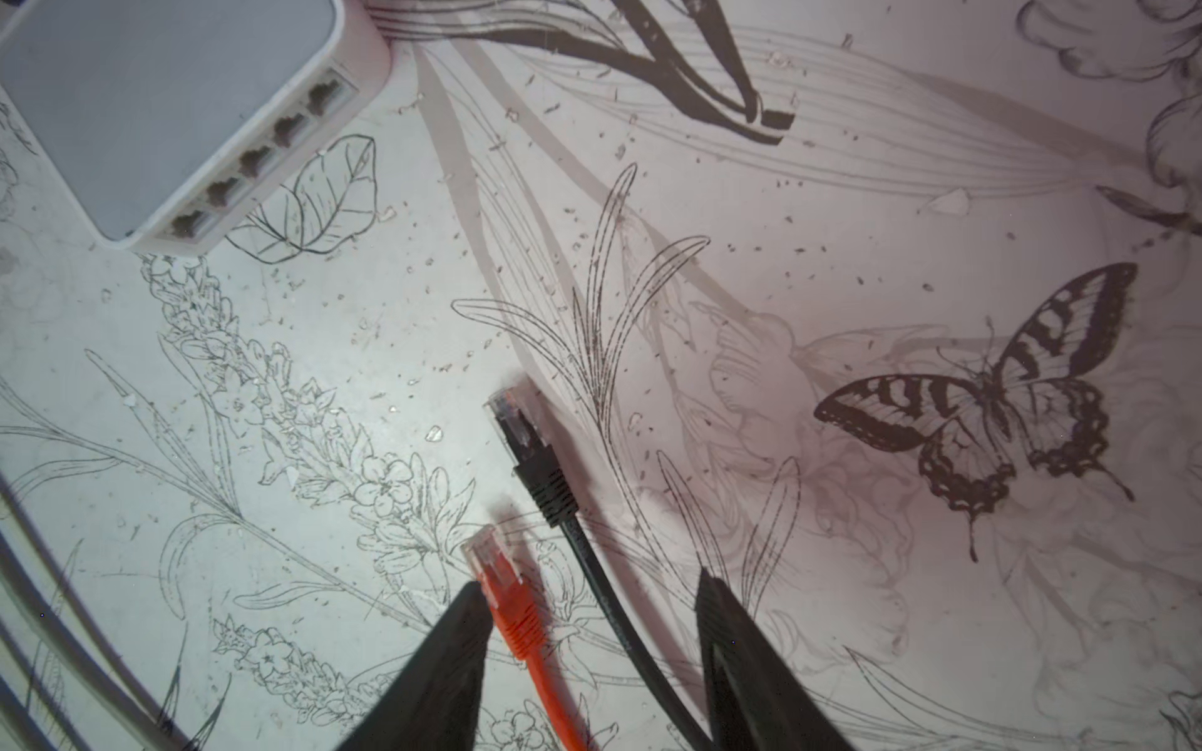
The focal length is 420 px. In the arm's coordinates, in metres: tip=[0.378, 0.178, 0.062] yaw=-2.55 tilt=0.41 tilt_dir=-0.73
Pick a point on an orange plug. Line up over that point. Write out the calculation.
Orange plug: at (507, 590)
Going straight down, the gripper lands at: (600, 513)
Gap right in the picture ≈ -0.030 m
Gap up in the picture ≈ -0.021 m
Picture right, in the arm's axes = (cos(yaw), sin(yaw)) = (cos(-2.55), sin(-2.55)) = (-0.830, -0.558)
Picture up, in the arm's axes = (-sin(yaw), cos(yaw)) = (0.558, -0.830)
Move = gap right * picture right + gap up * picture up = -0.030 * (-0.830, -0.558) + (-0.021) * (0.558, -0.830) = (0.013, 0.034) m
Goal = tip + move = (0.378, 0.178) + (0.013, 0.034) = (0.391, 0.212) m
Length of the move = sqrt(0.013^2 + 0.034^2) = 0.036 m
Lined up to begin with (within 0.02 m)? 0.036 >= 0.02, so no
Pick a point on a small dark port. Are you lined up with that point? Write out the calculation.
Small dark port: at (290, 126)
Going straight down, the gripper lands at: (600, 513)
Gap right in the picture ≈ -0.092 m
Gap up in the picture ≈ 0.115 m
Picture right, in the arm's axes = (cos(yaw), sin(yaw)) = (cos(-2.55), sin(-2.55)) = (-0.830, -0.558)
Picture up, in the arm's axes = (-sin(yaw), cos(yaw)) = (0.558, -0.830)
Move = gap right * picture right + gap up * picture up = -0.092 * (-0.830, -0.558) + 0.115 * (0.558, -0.830) = (0.141, -0.044) m
Goal = tip + move = (0.378, 0.178) + (0.141, -0.044) = (0.519, 0.134) m
Length of the move = sqrt(0.141^2 + (-0.044)^2) = 0.148 m
Lined up (within 0.02 m)? 0.148 >= 0.02, so no
